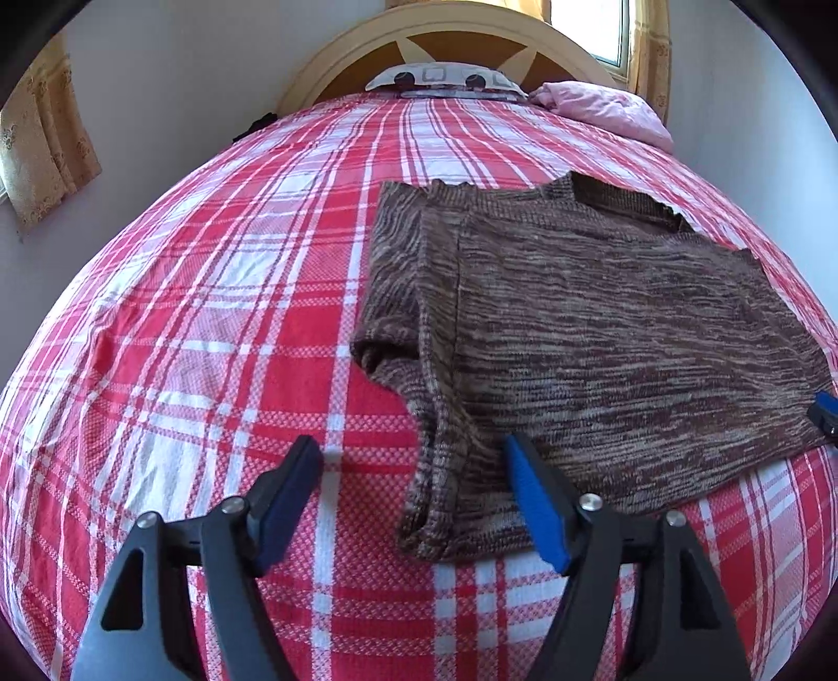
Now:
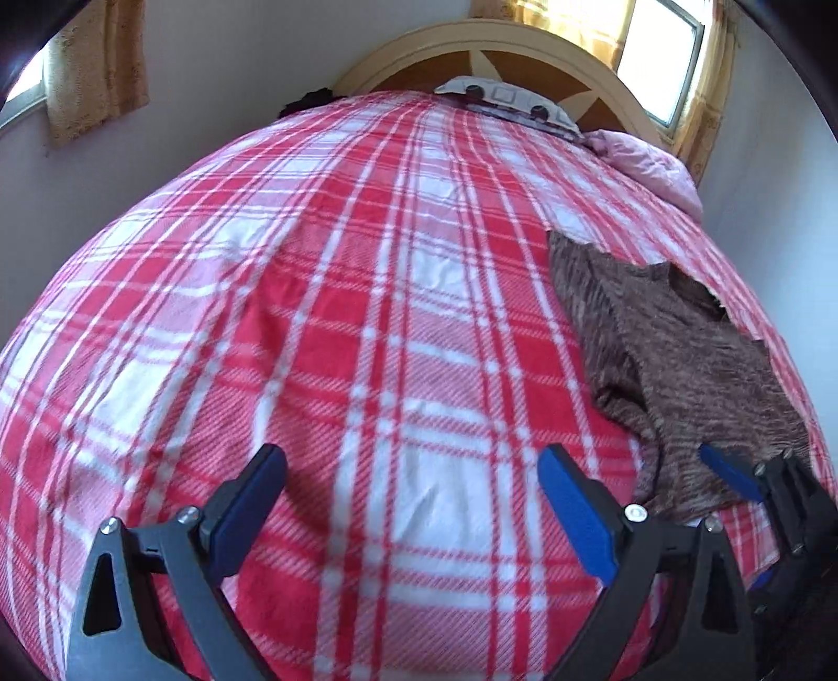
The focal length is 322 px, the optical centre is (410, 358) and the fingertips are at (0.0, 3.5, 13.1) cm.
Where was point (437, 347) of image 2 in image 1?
[203, 341]
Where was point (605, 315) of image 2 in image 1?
[411, 254]
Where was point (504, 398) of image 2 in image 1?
[241, 380]
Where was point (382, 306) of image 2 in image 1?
[179, 315]
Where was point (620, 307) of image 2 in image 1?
[443, 238]
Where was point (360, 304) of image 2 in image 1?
[166, 318]
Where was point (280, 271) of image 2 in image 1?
[129, 306]
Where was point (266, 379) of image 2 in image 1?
[89, 392]
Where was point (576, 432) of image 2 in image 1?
[321, 412]
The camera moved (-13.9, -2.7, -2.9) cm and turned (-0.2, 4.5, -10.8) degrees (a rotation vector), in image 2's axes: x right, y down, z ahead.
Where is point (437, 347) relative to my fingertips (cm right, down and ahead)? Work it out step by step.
Same point in image 1: (203, 341)
Lens distortion: too large to triangulate
Estimated depth ≈ 17.4 cm
Right of the camera = (x - centre x) × depth / focal length = (437 - 410) × 17.4 / 322 = 1.5 cm
Down from the camera = (y - centre y) × depth / focal length = (347 - 358) × 17.4 / 322 = -0.6 cm
Offset = (right, down, depth) - fingertips = (1.5, -0.6, 17.4) - (0.0, 3.5, 13.1) = (1.5, -4.1, 4.3) cm
Between the fingers? no
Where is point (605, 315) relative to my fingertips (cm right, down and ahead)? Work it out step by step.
Same point in image 1: (411, 254)
Lens distortion: too large to triangulate
Estimated depth ≈ 20.3 cm
Right of the camera ≈ 14.4 cm
Down from the camera ≈ -3.1 cm
Offset = (right, down, depth) - fingertips = (14.4, -3.1, 20.3) - (0.0, 3.5, 13.1) = (14.4, -6.6, 7.2) cm
Between the fingers? no
